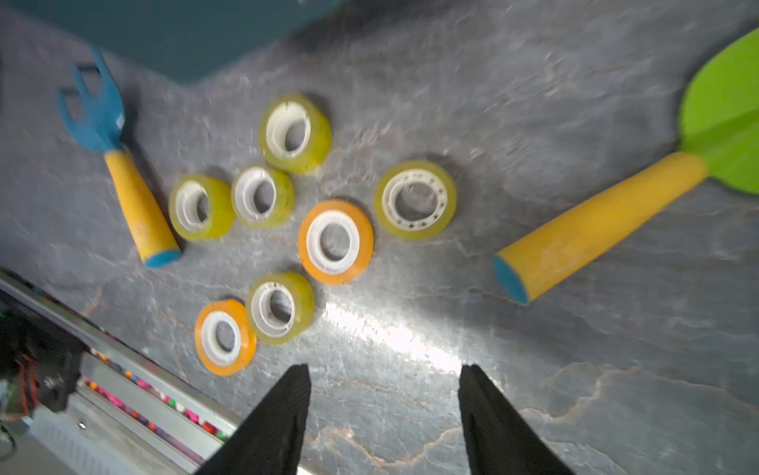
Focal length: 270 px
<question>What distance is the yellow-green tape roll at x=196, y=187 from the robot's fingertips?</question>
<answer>0.20 metres.</answer>
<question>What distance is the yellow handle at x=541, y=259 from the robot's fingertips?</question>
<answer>0.08 metres.</answer>
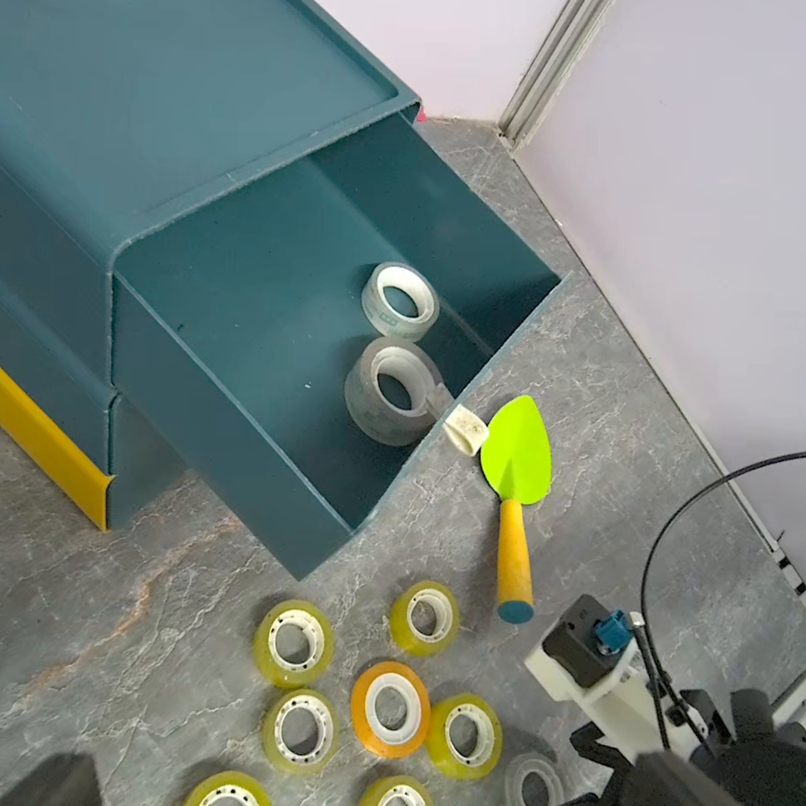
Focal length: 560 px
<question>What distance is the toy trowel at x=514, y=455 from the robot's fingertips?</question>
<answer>0.44 metres.</answer>
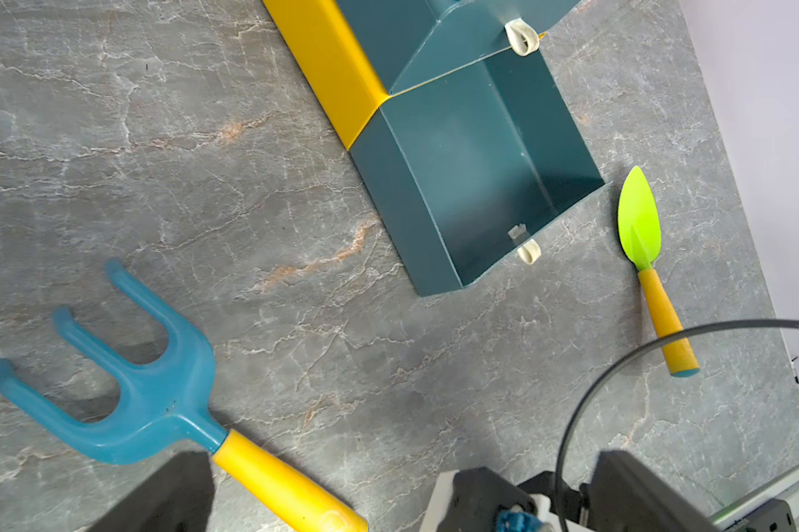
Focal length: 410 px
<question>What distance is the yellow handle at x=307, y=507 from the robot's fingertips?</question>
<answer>0.17 metres.</answer>
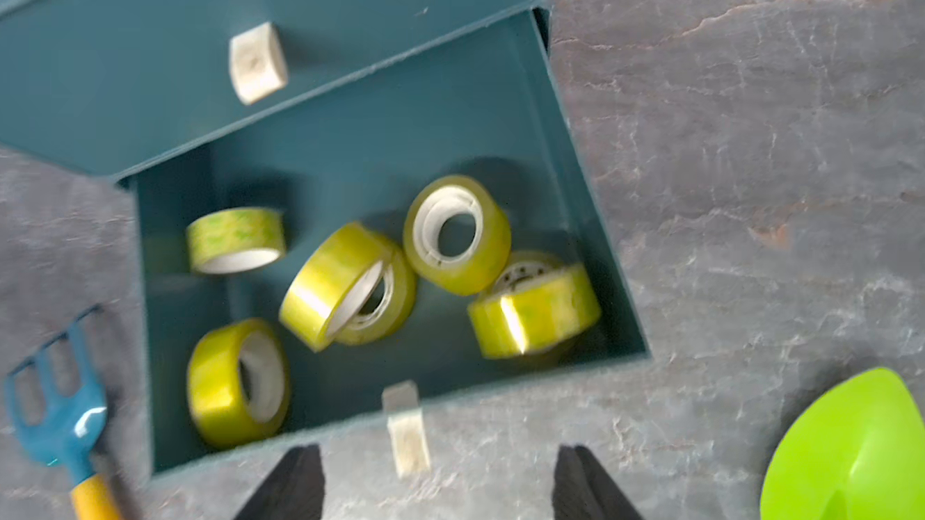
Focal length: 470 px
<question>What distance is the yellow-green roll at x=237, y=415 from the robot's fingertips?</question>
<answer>0.13 metres.</answer>
